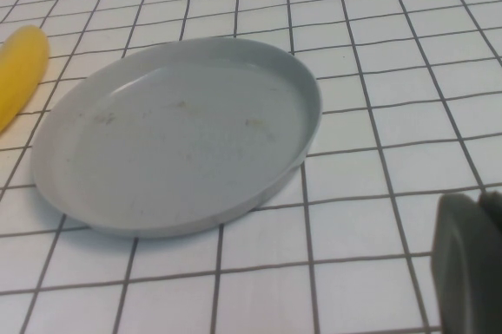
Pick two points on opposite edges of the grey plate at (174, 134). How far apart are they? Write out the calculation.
Real size ≈ 18.8 cm
Edge pixels: (30, 163), (321, 114)
Size in pixels = √((321 - 30)² + (163 - 114)²) = 295 px
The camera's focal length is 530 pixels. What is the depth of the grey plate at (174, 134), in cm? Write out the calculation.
Distance = focal length · real size / size in pixels = 530 · 18.8 / 295 = 33.8 cm
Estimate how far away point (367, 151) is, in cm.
32.6
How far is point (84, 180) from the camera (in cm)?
34.0
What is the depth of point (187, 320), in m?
0.26
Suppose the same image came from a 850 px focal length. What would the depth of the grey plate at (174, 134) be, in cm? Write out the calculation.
Distance = focal length · real size / size in pixels = 850 · 18.8 / 295 = 54.2 cm
